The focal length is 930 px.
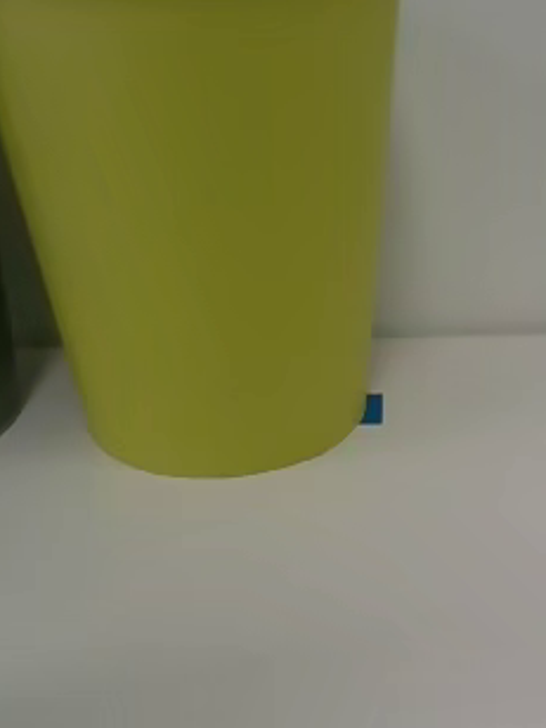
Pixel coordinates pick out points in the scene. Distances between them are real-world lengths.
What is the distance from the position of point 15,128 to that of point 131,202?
6.4 cm

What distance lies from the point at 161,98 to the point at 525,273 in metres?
0.311

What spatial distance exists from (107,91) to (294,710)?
0.245 metres

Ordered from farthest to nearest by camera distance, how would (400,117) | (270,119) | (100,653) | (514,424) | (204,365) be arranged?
(400,117), (514,424), (204,365), (270,119), (100,653)

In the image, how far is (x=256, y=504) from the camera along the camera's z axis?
17.60 inches

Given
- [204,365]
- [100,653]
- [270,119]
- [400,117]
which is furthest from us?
[400,117]

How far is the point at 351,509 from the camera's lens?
0.439 metres

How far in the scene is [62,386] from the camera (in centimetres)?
58.8

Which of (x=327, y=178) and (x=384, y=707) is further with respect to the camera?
(x=327, y=178)

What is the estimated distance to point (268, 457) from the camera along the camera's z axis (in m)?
0.471

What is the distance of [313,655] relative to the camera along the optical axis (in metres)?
0.345

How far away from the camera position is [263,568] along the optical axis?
0.399 meters

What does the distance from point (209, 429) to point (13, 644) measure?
0.142 meters

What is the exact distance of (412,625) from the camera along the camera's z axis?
358mm

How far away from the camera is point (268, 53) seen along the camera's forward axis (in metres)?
0.376

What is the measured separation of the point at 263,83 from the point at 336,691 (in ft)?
0.767

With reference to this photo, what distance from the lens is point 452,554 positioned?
1.309 feet

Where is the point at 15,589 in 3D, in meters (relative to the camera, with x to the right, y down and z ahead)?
(-0.111, 0.097, 0.398)

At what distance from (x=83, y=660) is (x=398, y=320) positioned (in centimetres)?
34.9

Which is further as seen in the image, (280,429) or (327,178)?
(280,429)

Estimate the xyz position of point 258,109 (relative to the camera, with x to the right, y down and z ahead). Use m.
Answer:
(-0.005, -0.098, 0.386)

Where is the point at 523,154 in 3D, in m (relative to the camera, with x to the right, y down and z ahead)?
(0.152, -0.125, 0.577)
